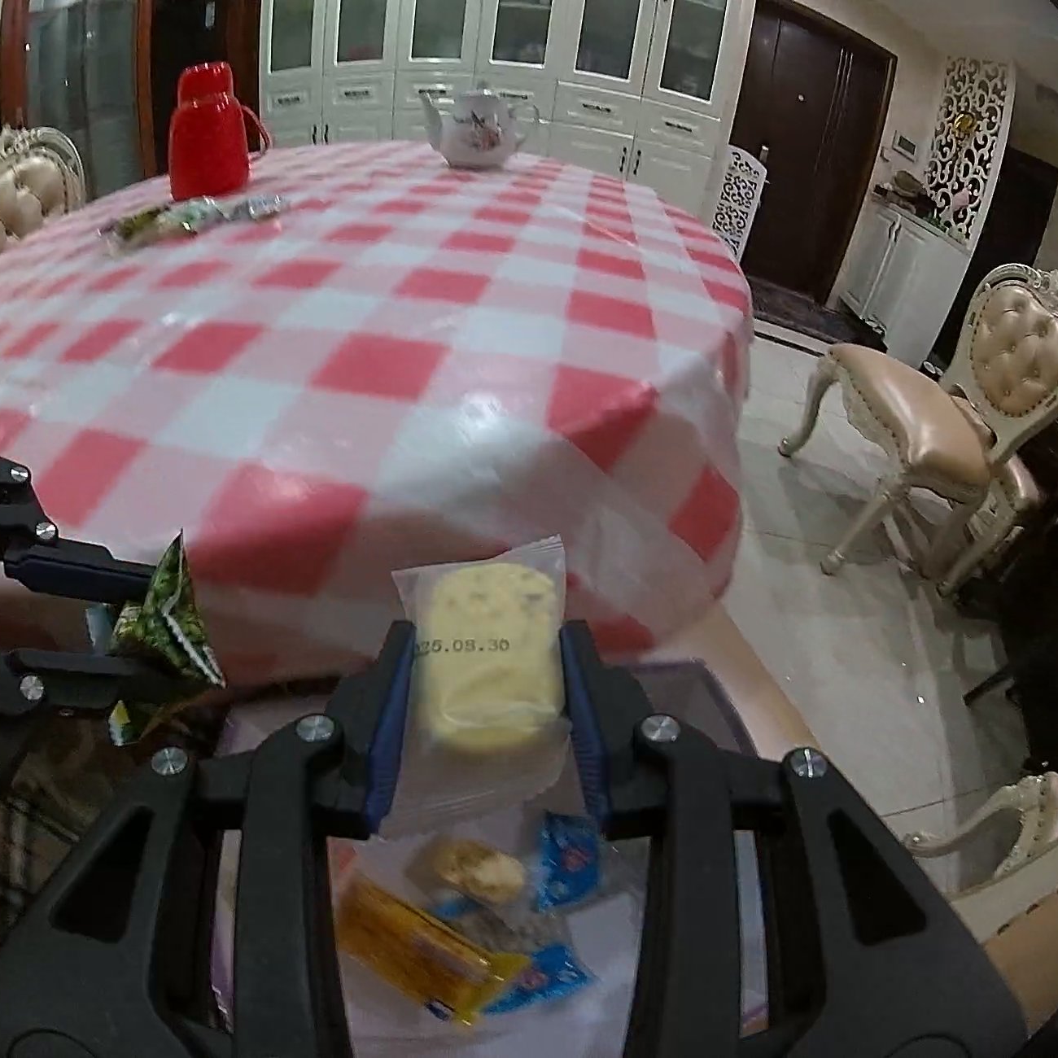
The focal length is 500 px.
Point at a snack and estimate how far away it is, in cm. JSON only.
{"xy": [489, 681], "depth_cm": 9.5}
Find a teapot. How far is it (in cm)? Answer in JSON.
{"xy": [480, 133], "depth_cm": 62.2}
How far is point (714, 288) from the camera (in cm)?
36.7
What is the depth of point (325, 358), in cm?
23.4
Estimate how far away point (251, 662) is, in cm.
19.3
